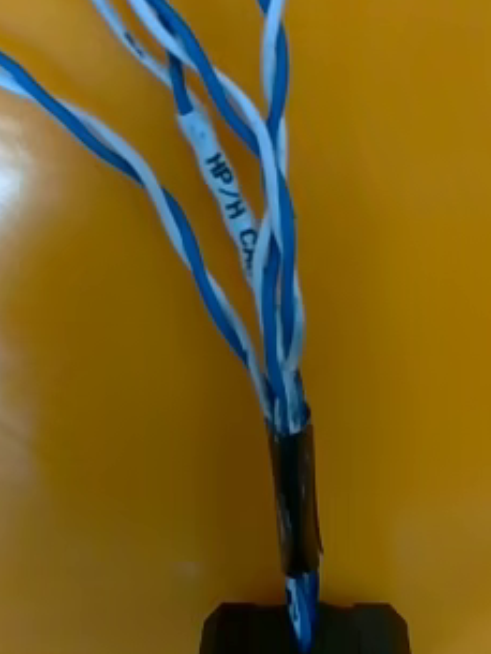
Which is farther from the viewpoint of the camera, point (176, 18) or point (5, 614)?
point (5, 614)

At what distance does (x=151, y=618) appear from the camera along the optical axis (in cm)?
10.8

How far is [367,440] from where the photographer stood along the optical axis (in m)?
0.095

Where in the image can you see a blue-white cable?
(219, 176)

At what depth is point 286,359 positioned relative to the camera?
0.091 m

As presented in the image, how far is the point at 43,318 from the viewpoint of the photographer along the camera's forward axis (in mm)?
89

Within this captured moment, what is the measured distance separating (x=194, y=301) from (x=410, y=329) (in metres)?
0.023

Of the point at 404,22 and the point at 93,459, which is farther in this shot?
the point at 93,459

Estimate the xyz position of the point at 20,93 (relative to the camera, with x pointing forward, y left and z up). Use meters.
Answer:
(0.079, 0.021, 0.022)

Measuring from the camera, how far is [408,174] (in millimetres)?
81

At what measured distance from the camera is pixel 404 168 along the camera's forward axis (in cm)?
8.1

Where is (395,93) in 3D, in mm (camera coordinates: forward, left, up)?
(77, -14, 22)

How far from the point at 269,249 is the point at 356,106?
0.017m

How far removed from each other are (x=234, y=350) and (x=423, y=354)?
0.020 meters

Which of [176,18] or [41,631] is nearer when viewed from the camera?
[176,18]

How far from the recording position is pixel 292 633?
0.335 ft

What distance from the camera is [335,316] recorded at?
0.290 feet
